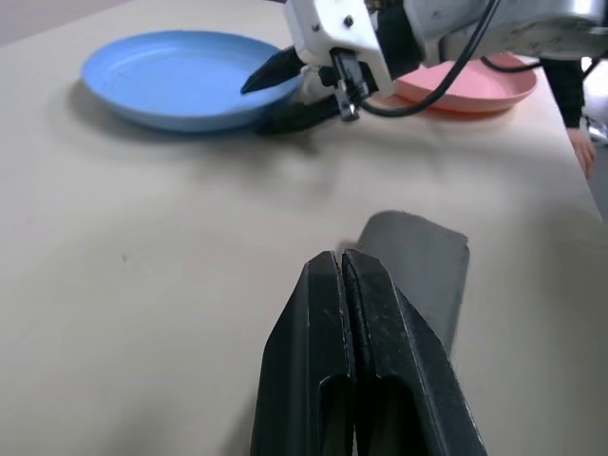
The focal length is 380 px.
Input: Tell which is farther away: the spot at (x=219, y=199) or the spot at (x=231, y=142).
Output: The spot at (x=231, y=142).
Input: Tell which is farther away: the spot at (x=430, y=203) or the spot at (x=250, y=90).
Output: The spot at (x=250, y=90).
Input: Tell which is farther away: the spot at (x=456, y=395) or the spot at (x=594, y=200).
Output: The spot at (x=594, y=200).
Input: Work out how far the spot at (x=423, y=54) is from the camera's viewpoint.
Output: 26.8 cm.
